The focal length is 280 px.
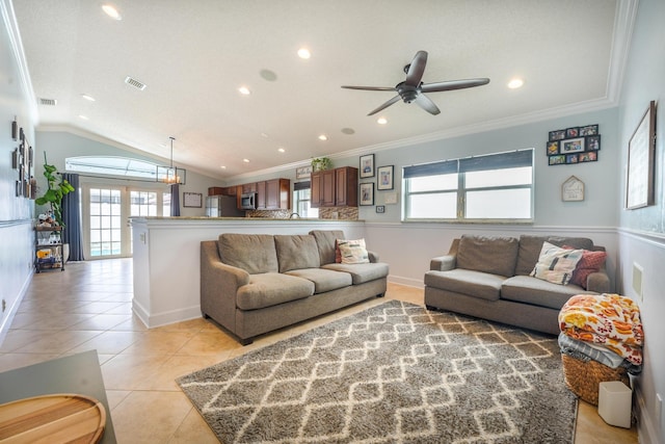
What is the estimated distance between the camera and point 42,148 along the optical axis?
6.46 metres

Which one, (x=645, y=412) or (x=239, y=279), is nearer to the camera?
(x=645, y=412)

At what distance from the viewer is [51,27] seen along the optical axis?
3.16 meters

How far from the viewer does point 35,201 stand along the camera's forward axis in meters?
5.89

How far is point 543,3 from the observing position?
7.00 feet

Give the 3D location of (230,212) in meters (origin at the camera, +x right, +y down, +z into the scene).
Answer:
(-3.13, -0.29, 8.52)

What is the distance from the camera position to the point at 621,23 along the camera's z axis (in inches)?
85.4

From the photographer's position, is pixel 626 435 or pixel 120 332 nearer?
pixel 626 435

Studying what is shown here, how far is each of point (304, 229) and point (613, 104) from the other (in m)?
3.89

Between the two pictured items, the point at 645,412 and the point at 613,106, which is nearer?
the point at 645,412

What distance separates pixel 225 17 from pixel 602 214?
4.50 metres

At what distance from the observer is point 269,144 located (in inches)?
230

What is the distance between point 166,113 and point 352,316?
15.8 ft

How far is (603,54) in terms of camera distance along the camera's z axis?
8.22ft

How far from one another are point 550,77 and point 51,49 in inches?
232

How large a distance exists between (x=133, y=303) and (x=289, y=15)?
351 centimetres

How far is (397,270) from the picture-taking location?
15.6 feet

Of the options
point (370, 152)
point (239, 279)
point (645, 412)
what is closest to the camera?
point (645, 412)

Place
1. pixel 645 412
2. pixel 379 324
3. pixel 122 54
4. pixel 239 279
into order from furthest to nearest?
pixel 122 54 → pixel 379 324 → pixel 239 279 → pixel 645 412

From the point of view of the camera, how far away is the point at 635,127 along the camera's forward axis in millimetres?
2092

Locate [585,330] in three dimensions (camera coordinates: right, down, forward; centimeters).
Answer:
(154, 66, 169)

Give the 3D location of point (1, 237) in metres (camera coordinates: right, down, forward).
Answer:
(-2.97, 0.14, 2.50)

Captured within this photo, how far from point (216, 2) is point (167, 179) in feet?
13.2
